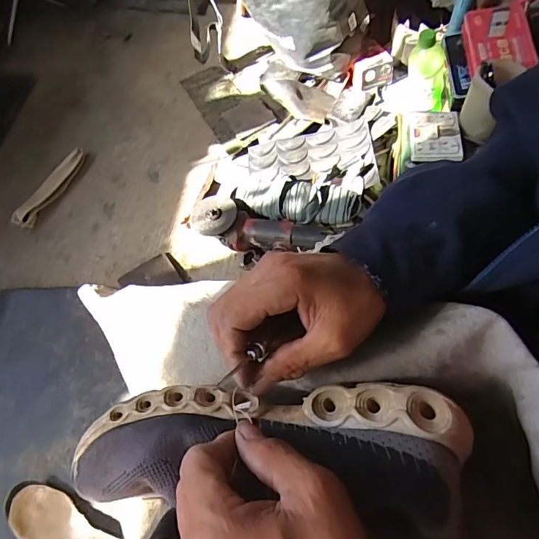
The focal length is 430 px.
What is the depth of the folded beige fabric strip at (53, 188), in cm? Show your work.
Edge pixels: (85, 153), (17, 225)
Real span ≈ 22.7 cm
Span in the image = √((85 − 17)² + (225 − 153)²) = 99 px
Depth = focal length × real span ÷ span in the image = 430 × 22.7 ÷ 99 = 98.6 cm
